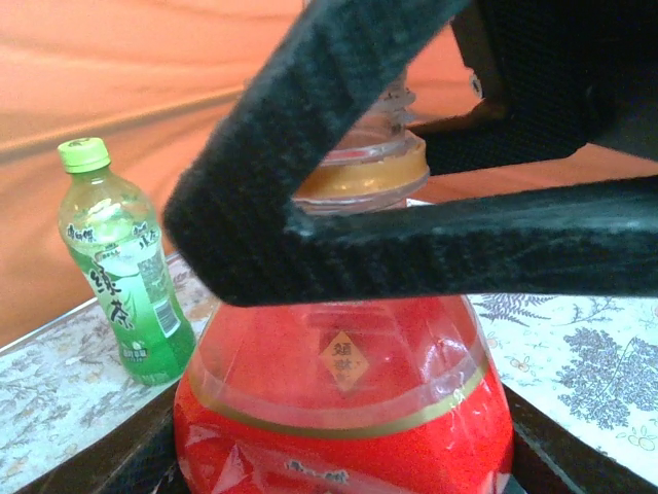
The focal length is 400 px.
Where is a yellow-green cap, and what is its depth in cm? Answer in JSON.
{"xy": [83, 154], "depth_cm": 27.5}
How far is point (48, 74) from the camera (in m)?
0.43
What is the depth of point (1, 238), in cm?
43.4
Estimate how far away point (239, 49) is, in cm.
61.0
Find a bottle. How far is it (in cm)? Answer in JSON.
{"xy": [110, 232], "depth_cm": 29.1}
